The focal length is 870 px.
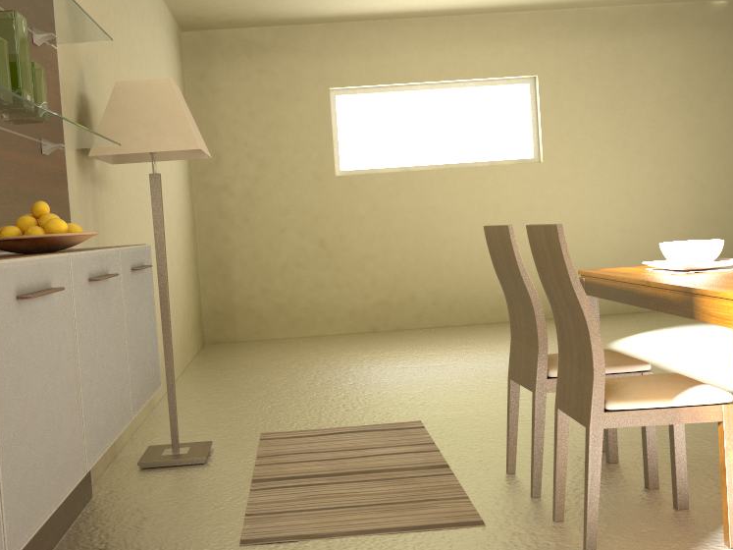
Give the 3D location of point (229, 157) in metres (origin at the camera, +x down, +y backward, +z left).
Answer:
(-1.12, -8.27, 1.32)

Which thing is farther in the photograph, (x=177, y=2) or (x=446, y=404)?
(x=177, y=2)

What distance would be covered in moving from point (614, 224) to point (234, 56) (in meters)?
4.03

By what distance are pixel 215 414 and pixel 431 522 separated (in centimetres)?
231

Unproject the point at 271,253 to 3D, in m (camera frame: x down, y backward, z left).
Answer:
(-0.20, -8.35, 0.92)

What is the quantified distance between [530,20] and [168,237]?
4255 mm

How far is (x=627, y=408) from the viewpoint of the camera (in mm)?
2670

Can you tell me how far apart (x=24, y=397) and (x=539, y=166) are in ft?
23.9

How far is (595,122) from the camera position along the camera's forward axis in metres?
8.54

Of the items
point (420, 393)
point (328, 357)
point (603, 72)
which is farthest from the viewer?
point (603, 72)

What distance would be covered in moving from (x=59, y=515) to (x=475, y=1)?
6.19 meters

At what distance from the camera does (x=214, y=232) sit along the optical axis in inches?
327

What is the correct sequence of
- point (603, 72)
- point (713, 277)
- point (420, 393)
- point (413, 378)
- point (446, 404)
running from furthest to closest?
point (603, 72), point (413, 378), point (420, 393), point (446, 404), point (713, 277)

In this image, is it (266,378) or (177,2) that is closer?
(266,378)

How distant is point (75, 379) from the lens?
84.7 inches

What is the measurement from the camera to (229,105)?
8241mm

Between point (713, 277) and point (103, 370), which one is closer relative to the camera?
point (103, 370)

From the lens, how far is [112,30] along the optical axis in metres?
4.84

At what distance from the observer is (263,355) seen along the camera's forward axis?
7417 millimetres

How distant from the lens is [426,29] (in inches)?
329

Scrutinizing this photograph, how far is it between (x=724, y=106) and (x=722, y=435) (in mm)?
6764

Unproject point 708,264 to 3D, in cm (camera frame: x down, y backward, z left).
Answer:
(-4, -329, -127)

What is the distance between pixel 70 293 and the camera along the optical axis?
7.07 ft
